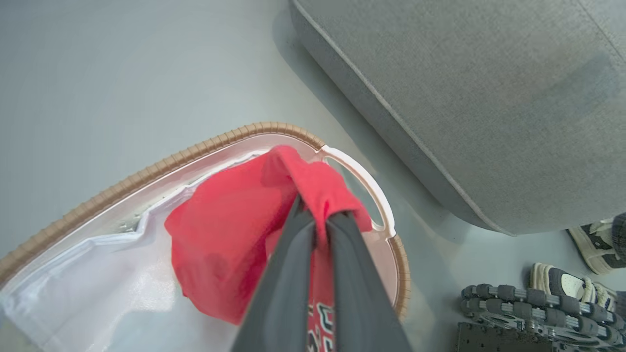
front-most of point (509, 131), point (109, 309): Point (109, 309)
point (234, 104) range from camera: 39 cm
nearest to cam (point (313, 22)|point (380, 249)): Point (380, 249)
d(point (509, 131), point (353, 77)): 22 cm
